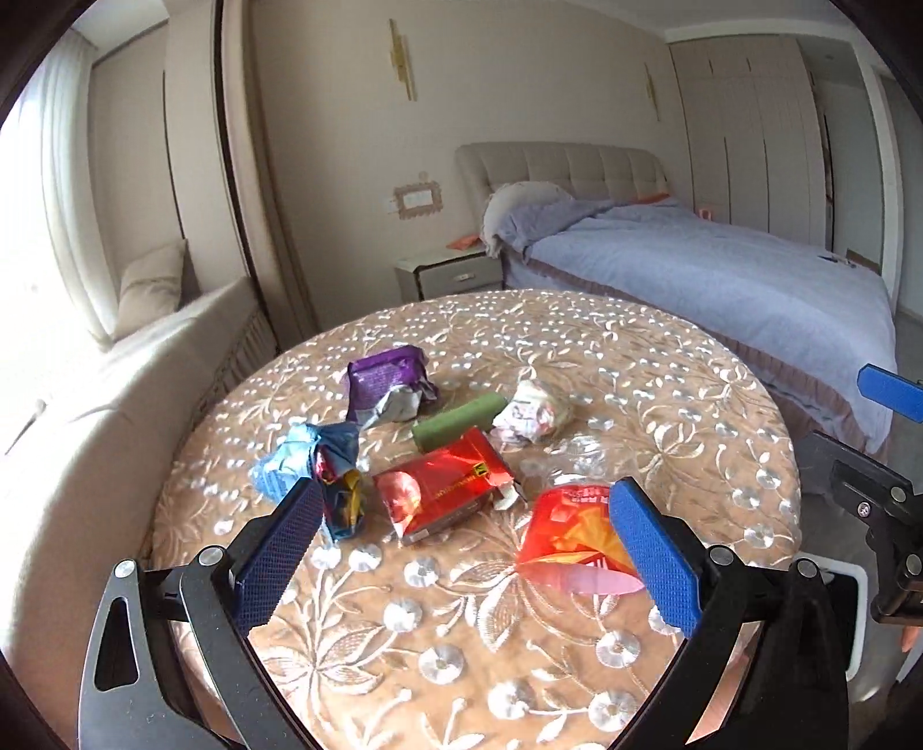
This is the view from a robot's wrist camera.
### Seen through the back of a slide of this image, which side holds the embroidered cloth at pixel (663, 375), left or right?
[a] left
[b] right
[a] left

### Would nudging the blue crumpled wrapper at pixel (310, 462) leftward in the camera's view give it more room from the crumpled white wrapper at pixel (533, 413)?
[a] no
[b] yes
[b] yes

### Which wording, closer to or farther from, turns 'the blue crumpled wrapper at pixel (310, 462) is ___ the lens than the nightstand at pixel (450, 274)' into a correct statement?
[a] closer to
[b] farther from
[a] closer to

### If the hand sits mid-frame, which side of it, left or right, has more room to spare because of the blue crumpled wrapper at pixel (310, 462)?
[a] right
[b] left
[a] right

